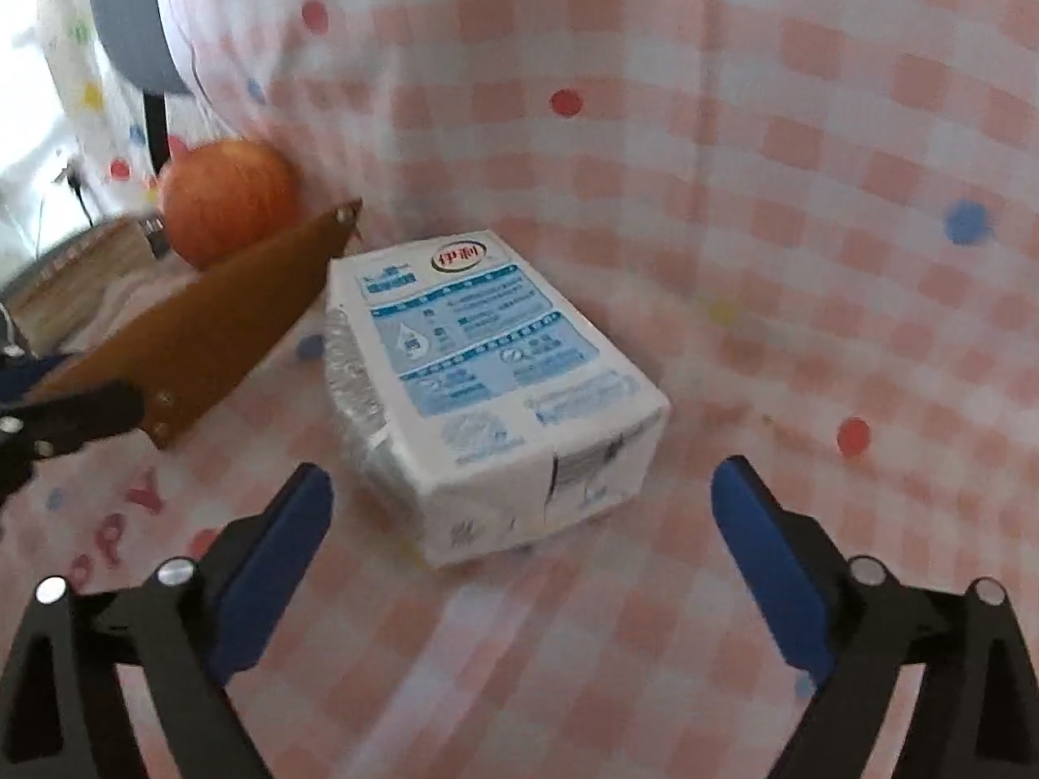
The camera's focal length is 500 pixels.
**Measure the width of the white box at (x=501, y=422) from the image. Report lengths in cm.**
about 7.5cm

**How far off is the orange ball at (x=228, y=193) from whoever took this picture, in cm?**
about 21.5cm

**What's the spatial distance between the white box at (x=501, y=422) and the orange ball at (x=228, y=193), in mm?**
about 193mm

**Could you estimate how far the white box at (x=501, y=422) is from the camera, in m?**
about 0.119m

